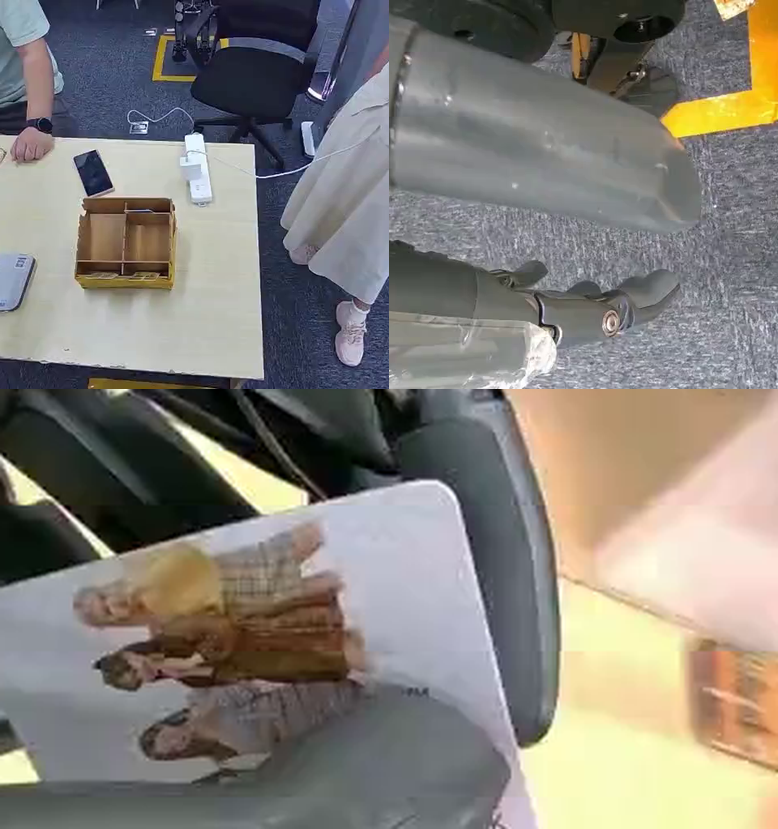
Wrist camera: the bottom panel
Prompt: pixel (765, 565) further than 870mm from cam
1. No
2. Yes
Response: 1.

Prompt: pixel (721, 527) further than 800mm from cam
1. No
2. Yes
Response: 1.

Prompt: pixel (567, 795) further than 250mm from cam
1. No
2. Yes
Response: 2.

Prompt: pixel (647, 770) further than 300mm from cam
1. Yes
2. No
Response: 1.

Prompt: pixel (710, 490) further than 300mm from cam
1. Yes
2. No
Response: 1.

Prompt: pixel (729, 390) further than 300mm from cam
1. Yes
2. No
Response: 1.

